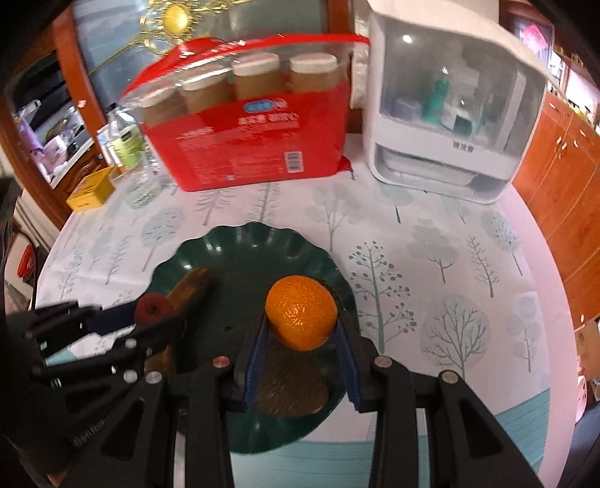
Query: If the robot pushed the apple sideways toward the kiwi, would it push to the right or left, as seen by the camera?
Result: right
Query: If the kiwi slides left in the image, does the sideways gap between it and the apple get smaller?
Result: yes
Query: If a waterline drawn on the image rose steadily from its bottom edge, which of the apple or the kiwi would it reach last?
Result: the apple
